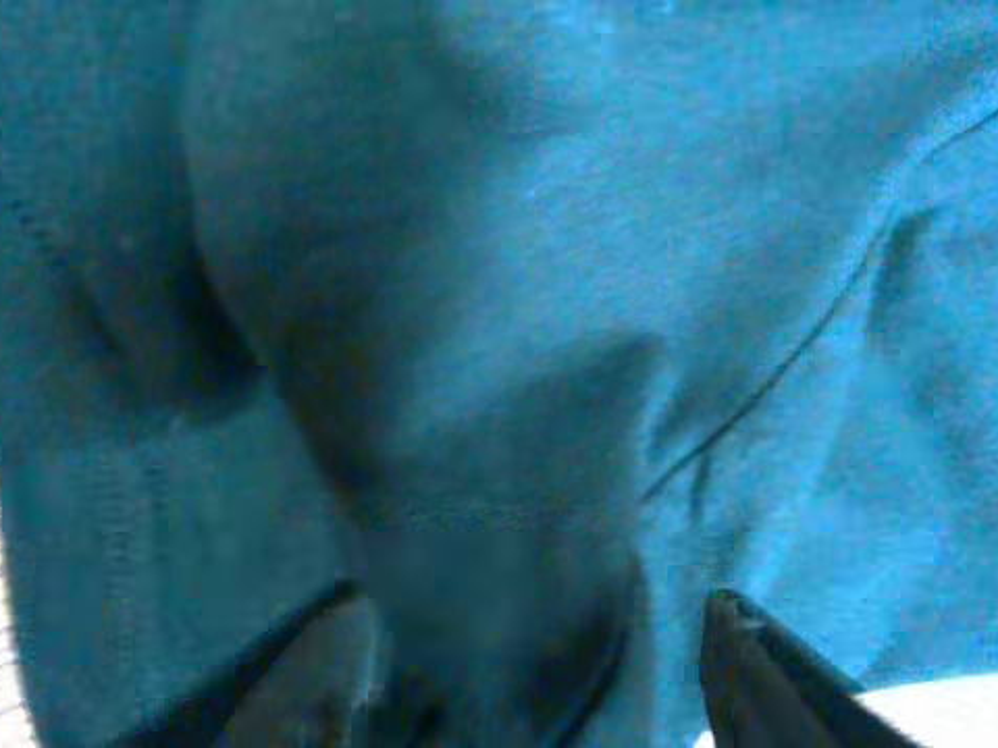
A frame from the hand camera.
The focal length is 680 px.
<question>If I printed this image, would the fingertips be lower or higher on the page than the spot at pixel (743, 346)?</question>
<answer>lower</answer>
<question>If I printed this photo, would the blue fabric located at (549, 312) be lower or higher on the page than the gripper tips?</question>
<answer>higher</answer>
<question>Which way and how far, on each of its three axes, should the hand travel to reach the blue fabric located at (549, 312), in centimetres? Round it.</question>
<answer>right: 0, up: 3, forward: 4</answer>
